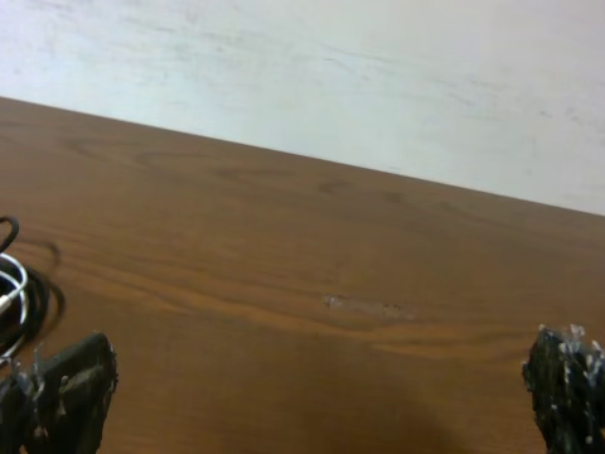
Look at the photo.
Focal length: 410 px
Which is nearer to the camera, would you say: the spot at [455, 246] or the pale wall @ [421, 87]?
The spot at [455, 246].
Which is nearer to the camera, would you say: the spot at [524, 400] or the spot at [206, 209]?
The spot at [524, 400].
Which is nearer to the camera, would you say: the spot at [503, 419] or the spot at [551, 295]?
The spot at [503, 419].
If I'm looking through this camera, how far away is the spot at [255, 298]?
34.2 cm.
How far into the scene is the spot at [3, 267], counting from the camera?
30.2 cm.
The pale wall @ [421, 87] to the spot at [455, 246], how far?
22.3 cm.
